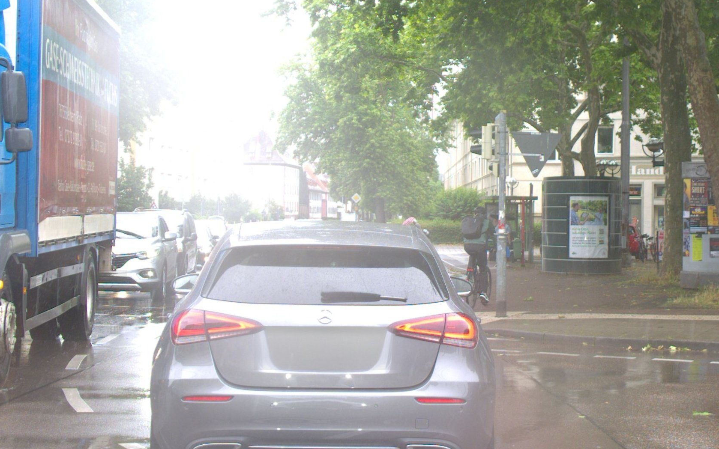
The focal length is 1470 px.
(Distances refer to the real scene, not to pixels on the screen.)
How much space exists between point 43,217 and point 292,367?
265 inches

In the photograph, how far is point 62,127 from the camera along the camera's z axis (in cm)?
1364

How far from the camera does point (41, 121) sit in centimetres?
1313

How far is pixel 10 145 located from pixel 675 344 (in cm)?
1003

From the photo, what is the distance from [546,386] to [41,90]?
7.48 meters

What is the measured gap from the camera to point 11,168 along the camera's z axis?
36.5ft

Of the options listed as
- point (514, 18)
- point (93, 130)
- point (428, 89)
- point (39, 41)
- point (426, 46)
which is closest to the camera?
point (39, 41)

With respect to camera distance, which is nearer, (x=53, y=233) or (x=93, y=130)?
(x=53, y=233)

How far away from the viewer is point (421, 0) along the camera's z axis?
42.3 meters

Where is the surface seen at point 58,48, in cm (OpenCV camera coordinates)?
(-273, -159, 1332)

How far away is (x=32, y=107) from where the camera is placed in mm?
11160

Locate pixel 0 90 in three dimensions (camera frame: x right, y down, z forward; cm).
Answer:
(-318, -118, 1303)

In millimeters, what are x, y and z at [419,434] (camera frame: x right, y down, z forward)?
(281, 976, 6859)

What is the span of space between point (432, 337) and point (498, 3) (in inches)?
1379

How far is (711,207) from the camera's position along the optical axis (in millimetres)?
31368

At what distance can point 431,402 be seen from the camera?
6.92m

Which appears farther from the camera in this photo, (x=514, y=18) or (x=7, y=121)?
(x=514, y=18)

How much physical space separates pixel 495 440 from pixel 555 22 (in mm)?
37515

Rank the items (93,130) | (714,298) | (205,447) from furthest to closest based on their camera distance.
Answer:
(714,298)
(93,130)
(205,447)

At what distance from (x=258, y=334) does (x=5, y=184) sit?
5.52 m

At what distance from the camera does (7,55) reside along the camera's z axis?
13.0 m

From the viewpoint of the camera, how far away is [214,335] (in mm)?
6948
